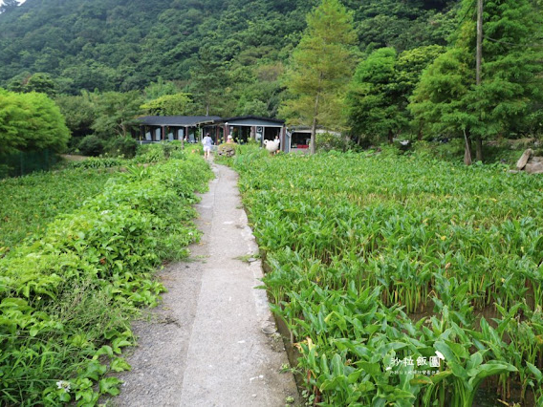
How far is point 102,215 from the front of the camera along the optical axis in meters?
4.34

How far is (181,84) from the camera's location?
63.2 m

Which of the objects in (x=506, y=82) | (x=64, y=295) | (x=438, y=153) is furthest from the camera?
(x=438, y=153)

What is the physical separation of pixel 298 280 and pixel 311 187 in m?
5.49

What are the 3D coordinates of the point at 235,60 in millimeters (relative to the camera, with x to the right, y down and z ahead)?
(-5702, -22679, 61684)

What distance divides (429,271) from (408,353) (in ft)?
4.18

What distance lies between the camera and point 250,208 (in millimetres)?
6850

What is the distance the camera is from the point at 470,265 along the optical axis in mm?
3388

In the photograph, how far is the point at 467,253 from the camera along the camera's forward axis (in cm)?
409

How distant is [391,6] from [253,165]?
51.1 metres

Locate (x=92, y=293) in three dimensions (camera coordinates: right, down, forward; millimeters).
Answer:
(-1458, 734, 3139)

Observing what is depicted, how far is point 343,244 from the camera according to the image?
4524 mm

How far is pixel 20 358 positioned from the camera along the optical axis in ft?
7.40

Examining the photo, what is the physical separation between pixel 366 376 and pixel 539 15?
1757 cm

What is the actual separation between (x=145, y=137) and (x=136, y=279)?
37.9 metres

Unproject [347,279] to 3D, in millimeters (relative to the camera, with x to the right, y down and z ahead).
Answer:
(648, 649, 3337)

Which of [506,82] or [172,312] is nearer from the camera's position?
[172,312]

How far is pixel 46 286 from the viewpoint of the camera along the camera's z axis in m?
2.80

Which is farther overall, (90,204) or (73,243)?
(90,204)

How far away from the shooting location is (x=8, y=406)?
220 cm

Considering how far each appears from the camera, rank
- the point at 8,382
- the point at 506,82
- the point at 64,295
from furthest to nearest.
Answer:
the point at 506,82 → the point at 64,295 → the point at 8,382

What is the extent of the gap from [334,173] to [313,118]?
13.9m

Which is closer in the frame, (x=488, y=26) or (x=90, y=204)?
(x=90, y=204)
